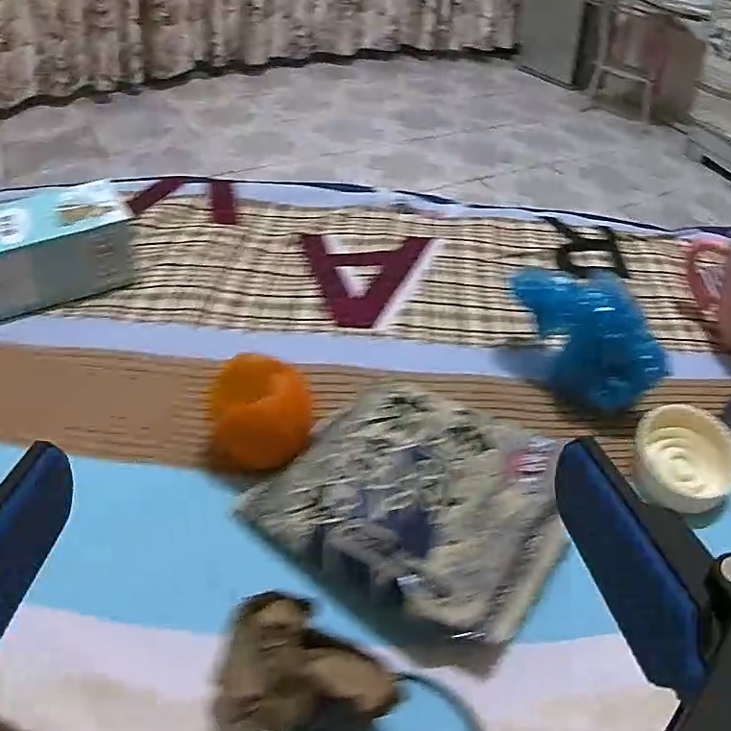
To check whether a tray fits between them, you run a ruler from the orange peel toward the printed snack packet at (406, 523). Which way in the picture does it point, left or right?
right
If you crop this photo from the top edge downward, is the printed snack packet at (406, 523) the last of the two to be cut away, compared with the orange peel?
yes
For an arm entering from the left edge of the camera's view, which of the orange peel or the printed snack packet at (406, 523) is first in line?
the orange peel
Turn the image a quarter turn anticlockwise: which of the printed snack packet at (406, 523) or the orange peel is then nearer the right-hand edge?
the printed snack packet
